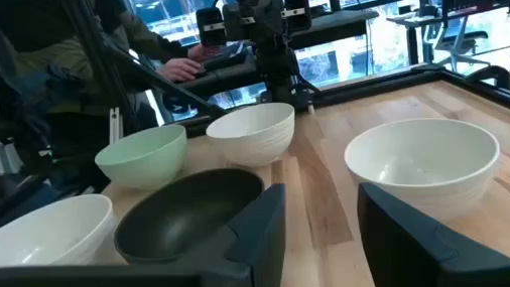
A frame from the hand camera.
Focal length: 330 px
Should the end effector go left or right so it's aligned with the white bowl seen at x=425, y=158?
right

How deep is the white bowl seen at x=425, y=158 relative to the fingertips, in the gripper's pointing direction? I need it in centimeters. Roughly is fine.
roughly 28 cm

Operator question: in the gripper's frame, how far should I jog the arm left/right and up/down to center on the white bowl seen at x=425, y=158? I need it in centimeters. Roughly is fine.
right: 15 cm, then down: 11 cm

